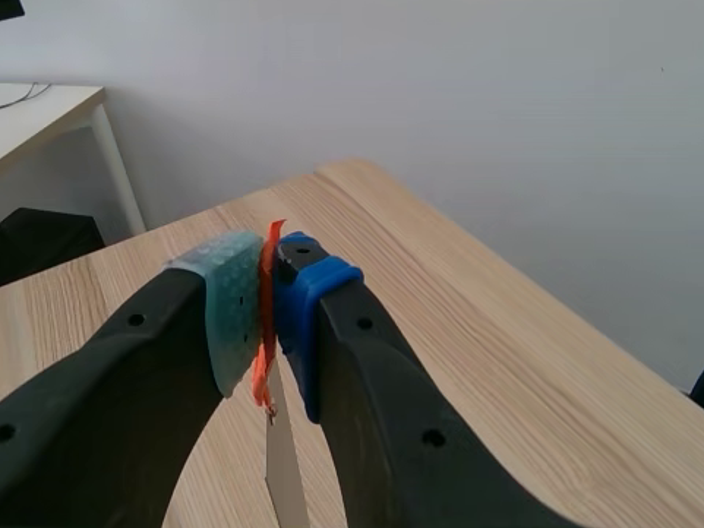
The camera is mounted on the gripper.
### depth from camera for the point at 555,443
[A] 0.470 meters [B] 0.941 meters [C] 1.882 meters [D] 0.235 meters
A

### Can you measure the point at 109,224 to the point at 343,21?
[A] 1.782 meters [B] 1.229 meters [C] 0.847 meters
C

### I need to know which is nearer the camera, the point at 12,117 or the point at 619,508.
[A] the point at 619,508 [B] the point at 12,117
A

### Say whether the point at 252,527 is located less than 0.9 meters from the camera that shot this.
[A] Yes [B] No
A

